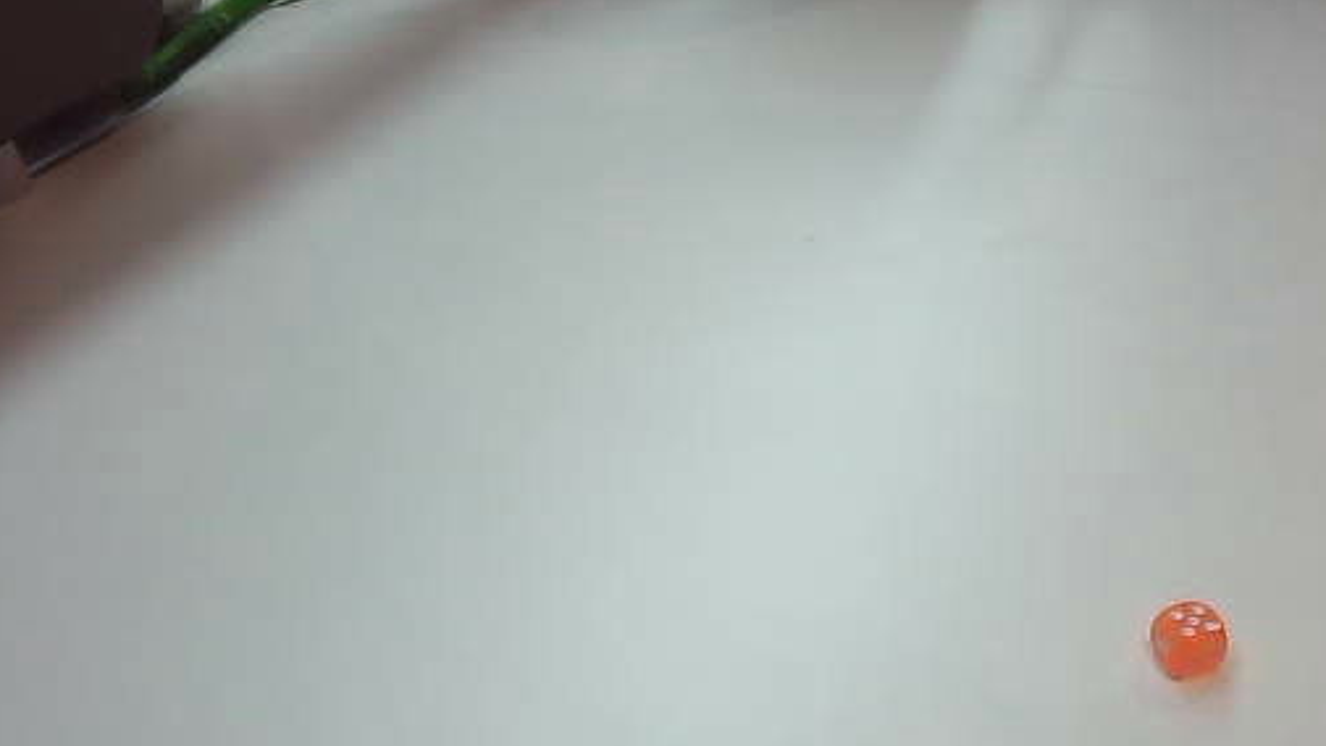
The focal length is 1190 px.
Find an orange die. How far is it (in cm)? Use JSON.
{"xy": [1188, 629], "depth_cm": 25.1}
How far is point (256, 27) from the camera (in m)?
0.585
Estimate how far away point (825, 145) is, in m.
0.456
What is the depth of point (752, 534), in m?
0.297
